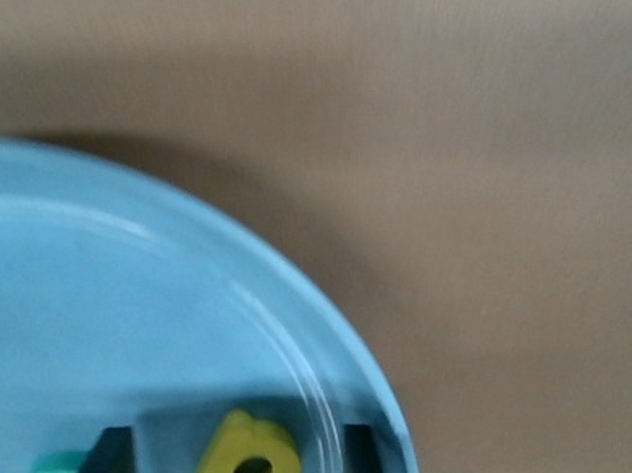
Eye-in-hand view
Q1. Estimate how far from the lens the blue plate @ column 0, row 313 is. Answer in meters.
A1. 0.147 m from the camera.

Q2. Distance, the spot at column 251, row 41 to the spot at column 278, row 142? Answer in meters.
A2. Around 0.023 m.

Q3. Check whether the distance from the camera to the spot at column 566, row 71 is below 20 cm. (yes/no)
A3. Yes.

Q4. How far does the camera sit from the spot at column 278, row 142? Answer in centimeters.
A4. About 14.4 cm.

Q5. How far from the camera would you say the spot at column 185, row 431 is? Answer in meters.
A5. Looks like 0.163 m.

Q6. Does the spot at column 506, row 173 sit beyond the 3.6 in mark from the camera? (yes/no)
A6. Yes.

